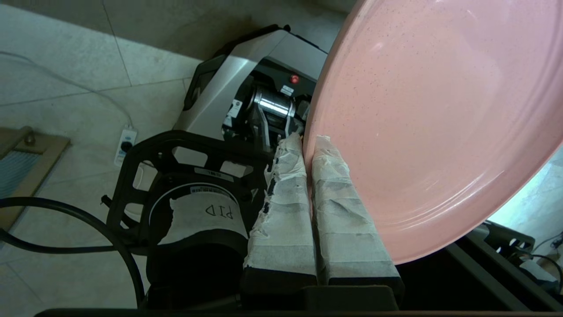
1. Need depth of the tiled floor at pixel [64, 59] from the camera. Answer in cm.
95.7 cm.
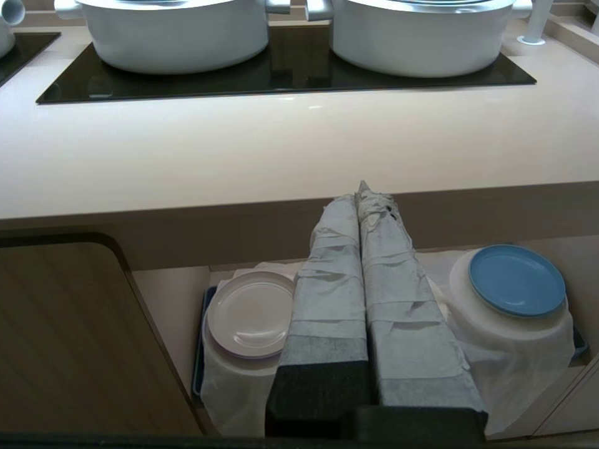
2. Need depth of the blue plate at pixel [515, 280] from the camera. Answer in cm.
83.8 cm.
